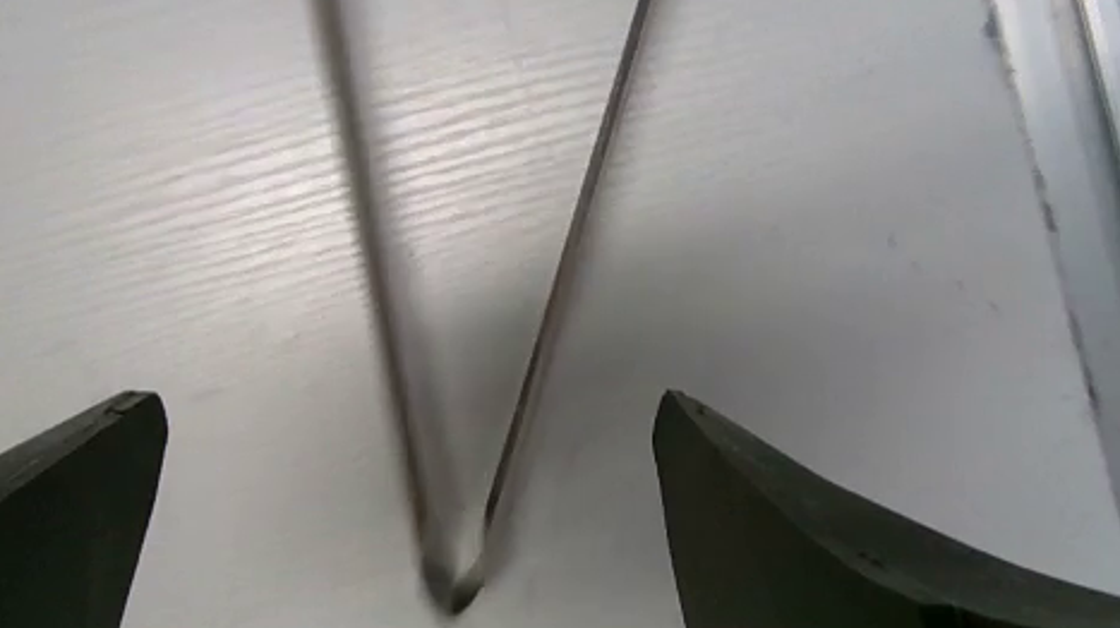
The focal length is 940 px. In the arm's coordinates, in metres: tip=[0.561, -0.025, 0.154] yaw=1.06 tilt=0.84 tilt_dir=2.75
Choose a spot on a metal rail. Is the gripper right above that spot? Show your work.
Metal rail: pixel (1094, 85)
Going straight down, the gripper lands at: (485, 345)
Gap right in the image ≈ 0.174 m
Gap up in the image ≈ 0.078 m
Image right, in the arm's axes = (cos(yaw), sin(yaw)) = (cos(1.06), sin(1.06)) = (0.489, 0.872)
Image up, in the arm's axes = (-sin(yaw), cos(yaw)) = (-0.872, 0.489)
Move = gap right × image right + gap up × image up = 0.174 × (0.489, 0.872) + 0.078 × (-0.872, 0.489) = (0.017, 0.190) m
New position = tip + move = (0.561, -0.025) + (0.017, 0.190) = (0.578, 0.165) m
Distance to move = √(0.017² + 0.190²) = 0.191 m
Lined up (within 0.02 m)? 0.191 ≥ 0.02, so no
